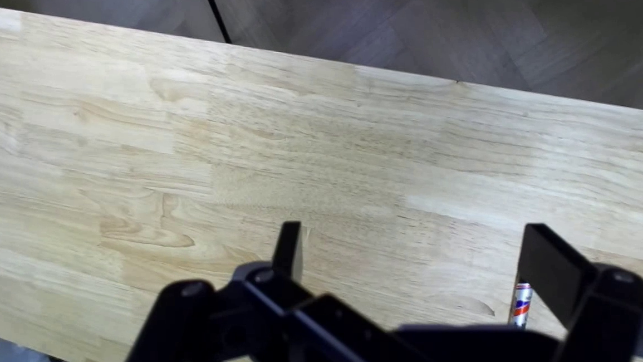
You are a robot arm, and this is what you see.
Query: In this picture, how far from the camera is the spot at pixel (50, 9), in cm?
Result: 141.3 cm
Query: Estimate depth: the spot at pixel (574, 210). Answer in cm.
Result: 39.2 cm
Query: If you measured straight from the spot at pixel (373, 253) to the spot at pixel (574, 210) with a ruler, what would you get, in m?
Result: 0.209 m
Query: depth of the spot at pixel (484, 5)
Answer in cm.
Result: 99.7 cm
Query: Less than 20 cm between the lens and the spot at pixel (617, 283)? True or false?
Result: true
